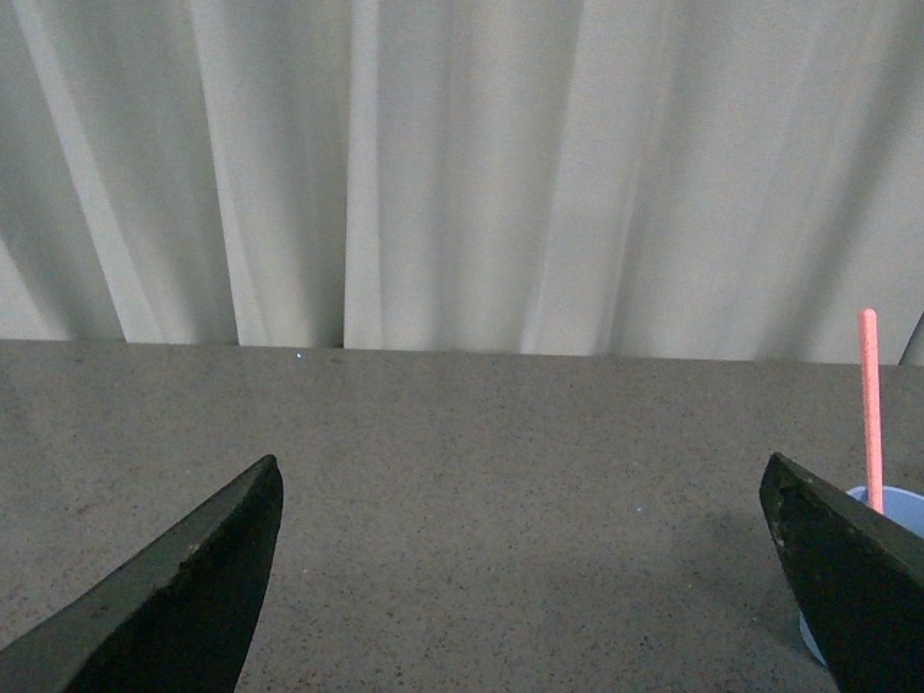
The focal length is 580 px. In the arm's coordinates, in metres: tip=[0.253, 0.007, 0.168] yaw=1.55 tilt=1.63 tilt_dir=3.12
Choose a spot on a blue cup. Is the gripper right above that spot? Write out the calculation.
Blue cup: pixel (905, 508)
Where the gripper would land: below the picture
Gap right in the picture ≈ 0.263 m
Gap up in the picture ≈ 0.183 m
Picture right, in the arm's axes = (cos(yaw), sin(yaw)) = (cos(1.55), sin(1.55)) = (0.021, 1.000)
Picture up, in the arm's axes = (-sin(yaw), cos(yaw)) = (-1.000, 0.021)
Move = gap right · picture right + gap up · picture up = 0.263 · (0.021, 1.000) + 0.183 · (-1.000, 0.021) = (-0.177, 0.267) m
New position = tip + move = (0.253, 0.007) + (-0.177, 0.267) = (0.076, 0.274) m
Length of the move = √((-0.177)² + 0.267²) = 0.320 m
Lined up (within 0.02 m)? 0.320 ≥ 0.02, so no
